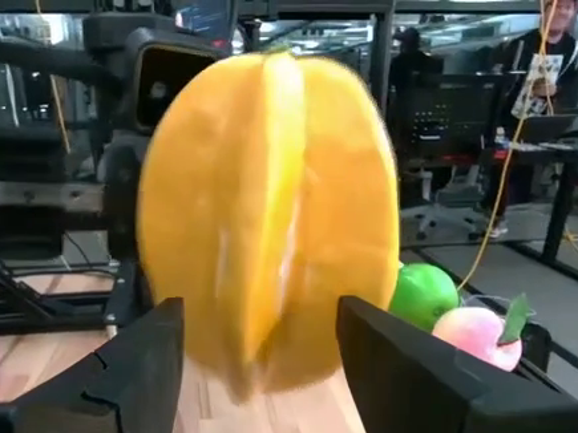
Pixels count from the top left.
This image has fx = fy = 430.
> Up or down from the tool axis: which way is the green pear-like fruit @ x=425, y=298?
down
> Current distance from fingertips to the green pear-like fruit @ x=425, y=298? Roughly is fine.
0.44 meters
